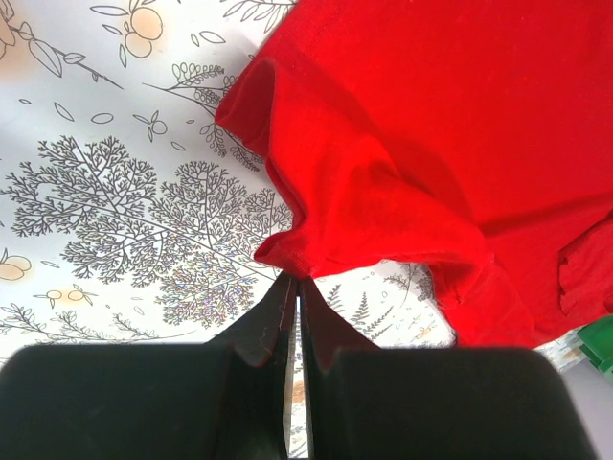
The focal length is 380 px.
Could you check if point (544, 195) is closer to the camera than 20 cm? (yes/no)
no
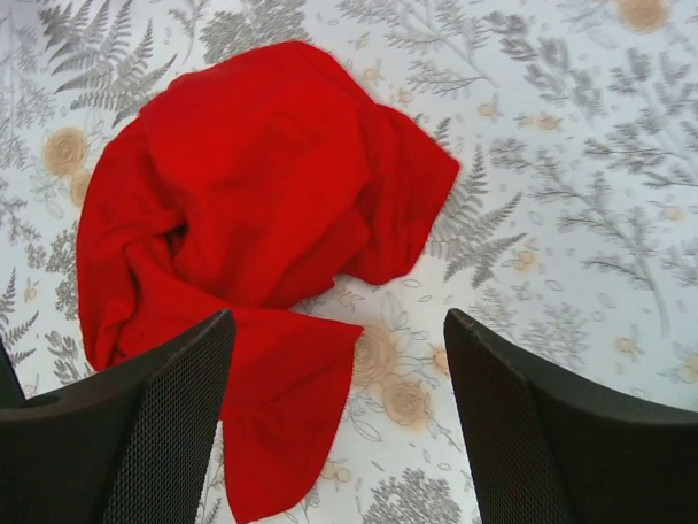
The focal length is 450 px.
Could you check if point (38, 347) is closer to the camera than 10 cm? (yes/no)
no
